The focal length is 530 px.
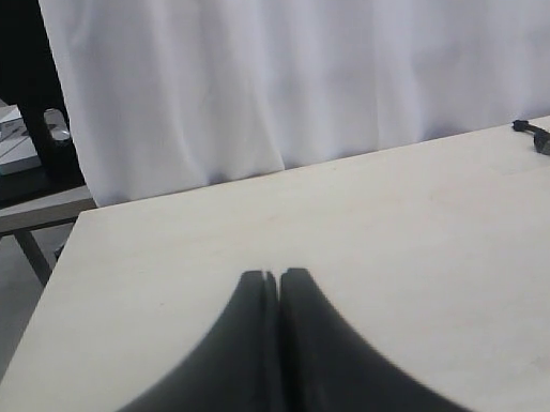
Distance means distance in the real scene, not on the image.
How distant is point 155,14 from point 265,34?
129 mm

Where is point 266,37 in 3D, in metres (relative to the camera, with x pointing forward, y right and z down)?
(0.627, -0.010, -0.201)

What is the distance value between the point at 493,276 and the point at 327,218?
185 mm

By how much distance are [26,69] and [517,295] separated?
0.644 m

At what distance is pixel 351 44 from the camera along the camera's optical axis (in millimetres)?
641

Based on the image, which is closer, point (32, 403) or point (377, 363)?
point (377, 363)

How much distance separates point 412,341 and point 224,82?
1.236 feet

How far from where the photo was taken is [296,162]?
70.8cm

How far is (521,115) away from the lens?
0.720 meters

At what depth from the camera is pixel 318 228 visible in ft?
1.835

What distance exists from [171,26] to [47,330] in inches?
13.60

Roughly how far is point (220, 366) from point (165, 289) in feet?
1.463

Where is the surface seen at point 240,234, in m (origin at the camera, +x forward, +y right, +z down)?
(0.573, -0.038, 0.031)

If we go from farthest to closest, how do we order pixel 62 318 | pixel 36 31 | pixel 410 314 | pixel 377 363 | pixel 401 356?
pixel 36 31
pixel 62 318
pixel 410 314
pixel 401 356
pixel 377 363

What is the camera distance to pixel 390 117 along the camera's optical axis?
0.691 m

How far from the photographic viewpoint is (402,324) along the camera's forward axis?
412mm

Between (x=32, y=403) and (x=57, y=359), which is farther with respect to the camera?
(x=57, y=359)

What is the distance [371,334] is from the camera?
40.8cm

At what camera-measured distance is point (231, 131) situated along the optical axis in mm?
662

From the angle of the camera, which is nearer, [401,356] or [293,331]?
[293,331]

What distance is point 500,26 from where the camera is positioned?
0.657 metres

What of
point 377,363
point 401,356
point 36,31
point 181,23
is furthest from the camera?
point 36,31

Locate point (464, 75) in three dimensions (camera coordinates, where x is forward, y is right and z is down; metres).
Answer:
(0.683, 0.246, -0.169)
